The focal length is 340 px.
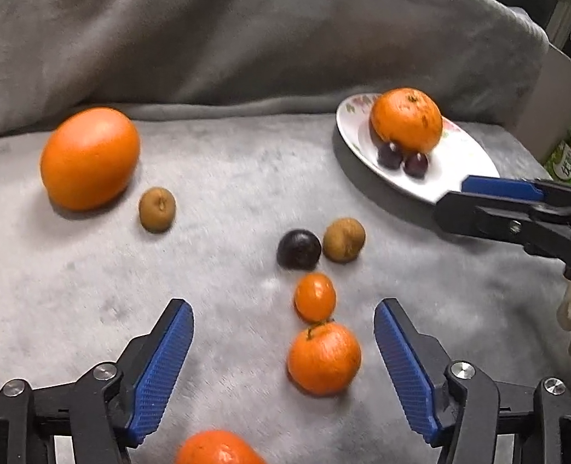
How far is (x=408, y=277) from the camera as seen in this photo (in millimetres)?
225

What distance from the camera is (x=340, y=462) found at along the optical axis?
13.7cm

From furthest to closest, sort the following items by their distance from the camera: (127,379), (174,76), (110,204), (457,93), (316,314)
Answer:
1. (457,93)
2. (174,76)
3. (110,204)
4. (316,314)
5. (127,379)

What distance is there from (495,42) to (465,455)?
482 millimetres

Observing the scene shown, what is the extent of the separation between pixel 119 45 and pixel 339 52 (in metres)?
0.206

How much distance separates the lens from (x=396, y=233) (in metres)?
0.250

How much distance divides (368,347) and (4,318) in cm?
21.6

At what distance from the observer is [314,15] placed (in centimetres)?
25.4

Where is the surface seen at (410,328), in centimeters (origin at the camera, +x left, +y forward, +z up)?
(-4.0, 9.9, -3.1)

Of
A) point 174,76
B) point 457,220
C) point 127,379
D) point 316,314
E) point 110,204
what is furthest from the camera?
point 174,76

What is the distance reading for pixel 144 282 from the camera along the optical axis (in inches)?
7.17

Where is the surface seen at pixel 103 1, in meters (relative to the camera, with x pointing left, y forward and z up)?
(0.139, 0.183, 0.173)

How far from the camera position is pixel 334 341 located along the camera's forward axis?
152mm

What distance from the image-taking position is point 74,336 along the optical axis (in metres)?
0.150

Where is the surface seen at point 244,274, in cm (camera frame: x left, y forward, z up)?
(2.4, 20.2, -2.6)

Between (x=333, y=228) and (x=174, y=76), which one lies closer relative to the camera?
(x=333, y=228)

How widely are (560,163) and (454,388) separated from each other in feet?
2.895

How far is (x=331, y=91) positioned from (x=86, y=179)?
0.268 meters

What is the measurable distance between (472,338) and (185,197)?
0.224m

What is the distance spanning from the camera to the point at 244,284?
197mm

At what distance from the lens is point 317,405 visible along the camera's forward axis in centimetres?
15.7

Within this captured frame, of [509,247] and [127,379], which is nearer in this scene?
[127,379]

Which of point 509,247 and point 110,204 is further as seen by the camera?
point 509,247
